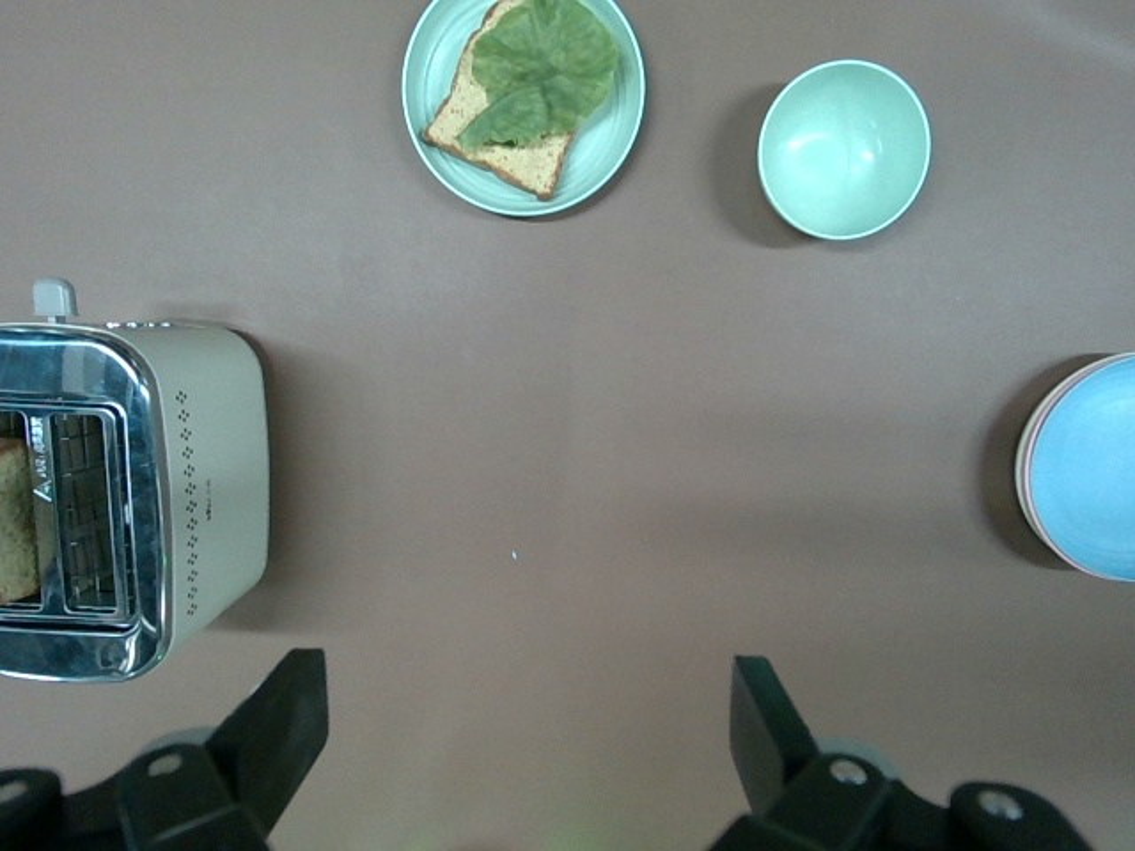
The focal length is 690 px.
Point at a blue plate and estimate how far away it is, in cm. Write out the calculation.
Position in the image: (1089, 467)
Endpoints: (1073, 373), (1073, 566)
Size in the image = 566 − 373 = 193 px
Actual size ≈ 16.8 cm
Distance = focal length × actual size / size in the image = 690 × 16.8 / 193 = 60.1 cm
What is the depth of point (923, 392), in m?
0.611
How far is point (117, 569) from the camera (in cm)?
47.3
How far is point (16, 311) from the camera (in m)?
0.612
